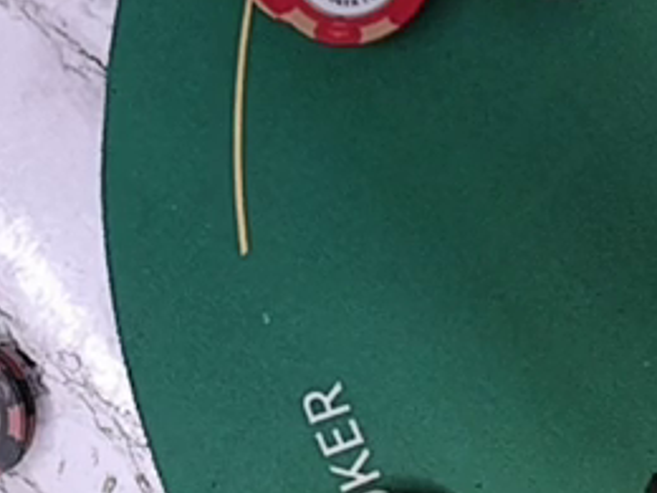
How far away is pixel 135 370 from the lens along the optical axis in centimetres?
22.2

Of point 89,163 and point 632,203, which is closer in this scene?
point 632,203

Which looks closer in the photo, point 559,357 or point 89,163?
point 559,357

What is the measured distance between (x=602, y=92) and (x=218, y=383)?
0.12 m

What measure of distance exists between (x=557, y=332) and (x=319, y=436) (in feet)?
0.20

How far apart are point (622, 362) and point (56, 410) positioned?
0.480ft

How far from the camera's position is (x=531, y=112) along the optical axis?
203 mm

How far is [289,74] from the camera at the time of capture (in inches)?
8.48

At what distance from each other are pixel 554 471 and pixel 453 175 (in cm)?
7.5

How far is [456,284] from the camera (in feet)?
0.68

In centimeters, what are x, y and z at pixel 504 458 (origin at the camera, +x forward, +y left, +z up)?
(20.3, -4.2, -5.1)

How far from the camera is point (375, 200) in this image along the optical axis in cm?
21.1

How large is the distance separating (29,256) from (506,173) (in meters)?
0.13

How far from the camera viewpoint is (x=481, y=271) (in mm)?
205

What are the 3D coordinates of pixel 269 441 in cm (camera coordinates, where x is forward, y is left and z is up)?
(21.4, 1.4, -4.9)

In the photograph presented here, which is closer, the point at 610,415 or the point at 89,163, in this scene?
the point at 610,415

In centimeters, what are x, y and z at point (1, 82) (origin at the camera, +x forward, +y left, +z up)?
(23.4, 9.4, 4.5)

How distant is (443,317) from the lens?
207 millimetres

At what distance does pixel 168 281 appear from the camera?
221mm

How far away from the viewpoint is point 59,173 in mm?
230
